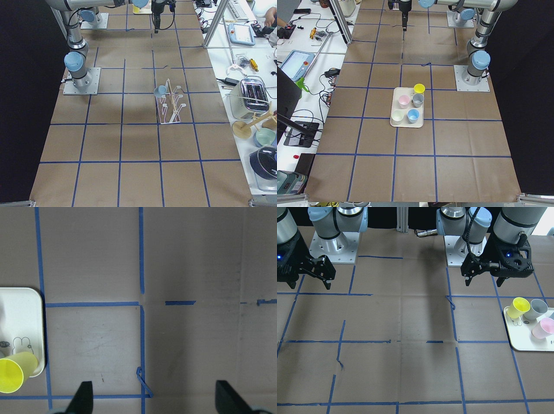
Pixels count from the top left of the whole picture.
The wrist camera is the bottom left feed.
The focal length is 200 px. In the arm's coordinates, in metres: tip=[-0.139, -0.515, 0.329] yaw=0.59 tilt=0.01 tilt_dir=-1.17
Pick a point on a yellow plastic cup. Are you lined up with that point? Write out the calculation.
Yellow plastic cup: pixel (11, 379)
Spot straight below the gripper: (144, 319)
Gap right in the image ≈ -0.308 m
Gap up in the image ≈ -0.131 m
Image right, in the arm's axes = (cos(yaw), sin(yaw)) = (cos(0.59), sin(0.59)) = (0.831, 0.556)
Image up, in the arm's axes = (-sin(yaw), cos(yaw)) = (-0.556, 0.831)
Move = gap right × image right + gap up × image up = -0.308 × (0.831, 0.556) + (-0.131) × (-0.556, 0.831) = (-0.183, -0.280) m
Target = tip + move = (-0.139, -0.515) + (-0.183, -0.280) = (-0.322, -0.795) m
Length of the move = √((-0.183)² + (-0.280)²) = 0.334 m
Lined up (within 0.02 m)? 0.334 ≥ 0.02, so no
